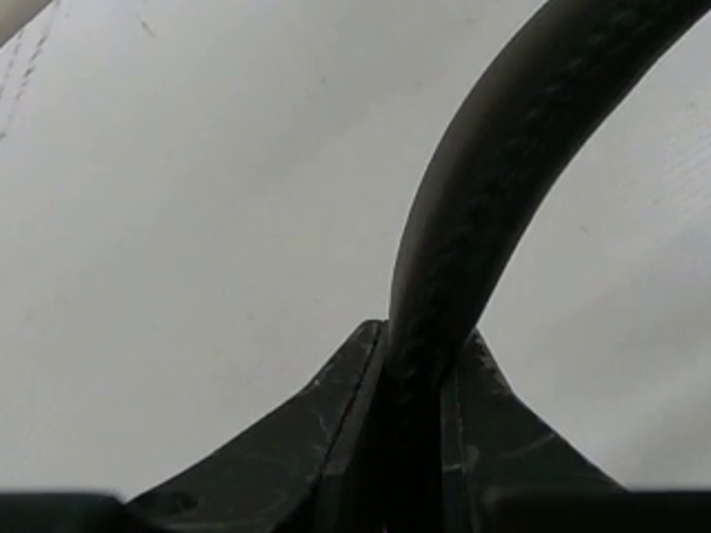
Estimate, in the real 3D scene, the distance from the padded headband at pixel (x=518, y=127) to point (x=323, y=1). (in millimeters) A rough figure will do. -> 425
How much distance separates the camera from point (x=529, y=258)? (in millimeters) A rough figure will do. -> 443
distance from camera to the padded headband at pixel (x=518, y=127)? (in millimeters) A rough figure will do. -> 109
So how far is point (x=529, y=258) from point (x=581, y=347)? (in millimeters) A rough figure will do. -> 53
What is the depth value of point (x=581, y=347)? (in millimeters) A rough figure will do. -> 427
